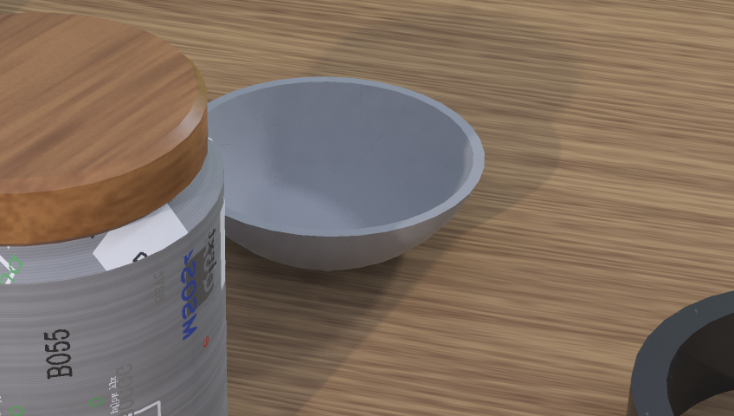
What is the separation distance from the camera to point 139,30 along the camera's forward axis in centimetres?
39.4

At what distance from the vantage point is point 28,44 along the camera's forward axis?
0.387 metres

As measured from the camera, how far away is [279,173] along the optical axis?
52.0 cm

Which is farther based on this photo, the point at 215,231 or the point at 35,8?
the point at 35,8

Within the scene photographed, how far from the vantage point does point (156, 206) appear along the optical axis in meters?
0.358

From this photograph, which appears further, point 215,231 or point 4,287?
point 215,231

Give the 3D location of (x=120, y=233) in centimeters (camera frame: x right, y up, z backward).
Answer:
(-4.7, -0.5, -35.6)

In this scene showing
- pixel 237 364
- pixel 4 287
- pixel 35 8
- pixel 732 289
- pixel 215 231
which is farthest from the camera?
pixel 35 8

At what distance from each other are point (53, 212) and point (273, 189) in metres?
0.174

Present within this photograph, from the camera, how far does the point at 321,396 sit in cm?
44.4

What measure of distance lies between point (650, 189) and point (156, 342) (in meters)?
0.204

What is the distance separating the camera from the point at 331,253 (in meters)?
0.465

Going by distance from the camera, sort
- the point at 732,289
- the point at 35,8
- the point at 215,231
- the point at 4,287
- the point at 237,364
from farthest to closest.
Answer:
1. the point at 35,8
2. the point at 732,289
3. the point at 237,364
4. the point at 215,231
5. the point at 4,287

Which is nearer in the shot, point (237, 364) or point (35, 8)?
point (237, 364)

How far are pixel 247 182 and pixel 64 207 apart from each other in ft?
0.559

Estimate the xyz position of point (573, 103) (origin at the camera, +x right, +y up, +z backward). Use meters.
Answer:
(0.064, 0.032, -0.570)

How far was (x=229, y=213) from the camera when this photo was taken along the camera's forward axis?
1.526 feet

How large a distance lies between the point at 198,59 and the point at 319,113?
0.076 meters

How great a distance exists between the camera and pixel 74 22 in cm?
39.6

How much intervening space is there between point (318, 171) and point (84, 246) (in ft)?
0.577

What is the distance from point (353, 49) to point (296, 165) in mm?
85

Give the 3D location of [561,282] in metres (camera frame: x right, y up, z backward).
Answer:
(0.051, -0.019, -0.488)

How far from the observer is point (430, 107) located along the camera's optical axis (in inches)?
20.30
